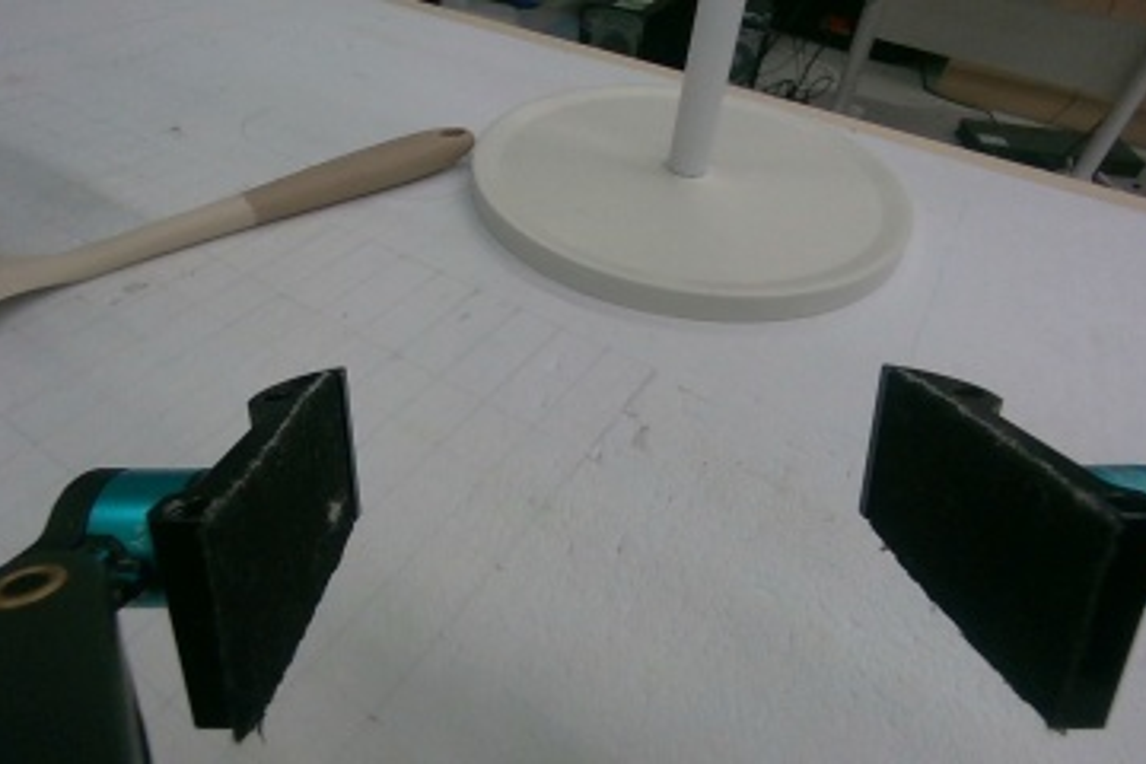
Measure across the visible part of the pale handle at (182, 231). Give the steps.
Real size: about 20.4 cm
Edges: (11, 288), (474, 136)
Size in pixels = sqrt((474 - 11)^2 + (288 - 136)^2) = 487 px
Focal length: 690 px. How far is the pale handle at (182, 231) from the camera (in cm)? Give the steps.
Depth = focal length * real size / size in pixels = 690 * 20.4 / 487 = 28.9 cm
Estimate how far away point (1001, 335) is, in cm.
26.9
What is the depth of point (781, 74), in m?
2.19
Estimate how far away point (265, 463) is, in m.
0.07
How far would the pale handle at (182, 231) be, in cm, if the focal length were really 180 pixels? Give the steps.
Depth = focal length * real size / size in pixels = 180 * 20.4 / 487 = 7.5 cm
